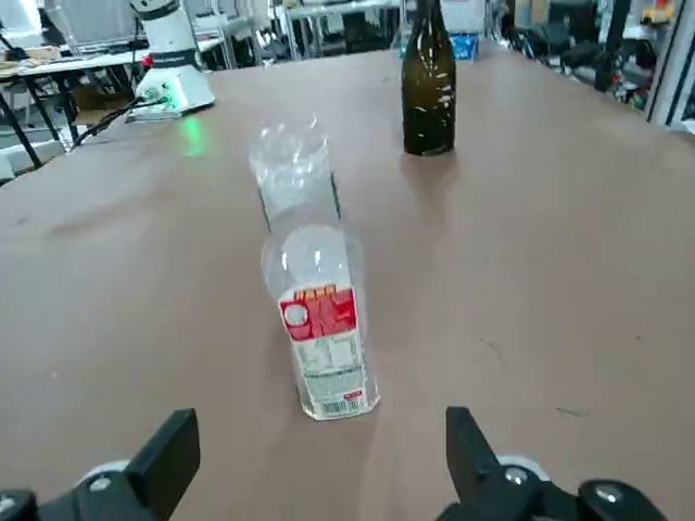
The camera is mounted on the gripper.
Need to align with the red label at column 319, row 312: what's my horizontal and vertical correction? No need to be exact.
Answer:
0.01 meters to the left, then 0.02 meters up
find the forward offset of the red label at column 319, row 312 from the fingertips along the tool axis
No need to be exact.
Answer:
0.08 meters
